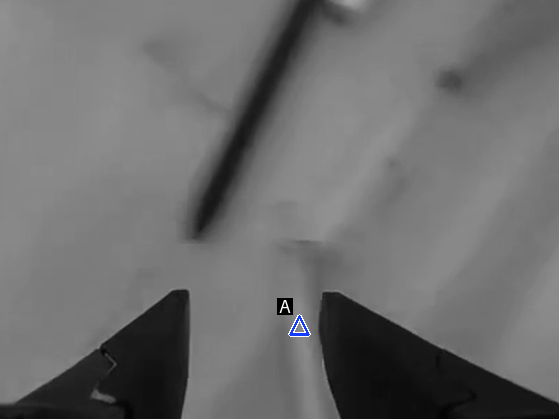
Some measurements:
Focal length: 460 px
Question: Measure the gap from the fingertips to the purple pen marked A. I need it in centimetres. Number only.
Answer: 5.3

